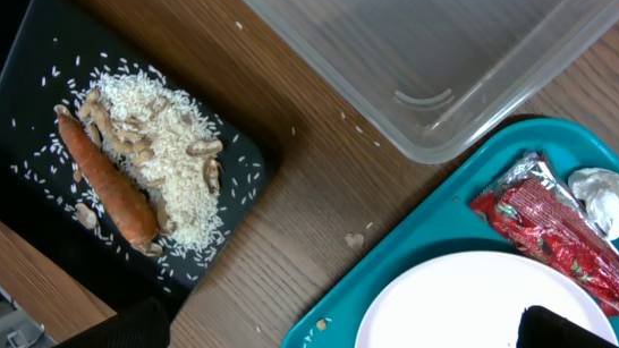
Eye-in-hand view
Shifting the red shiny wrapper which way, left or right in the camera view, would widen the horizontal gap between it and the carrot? right
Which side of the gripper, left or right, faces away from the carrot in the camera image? right
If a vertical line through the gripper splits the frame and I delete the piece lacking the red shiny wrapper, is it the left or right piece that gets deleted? left
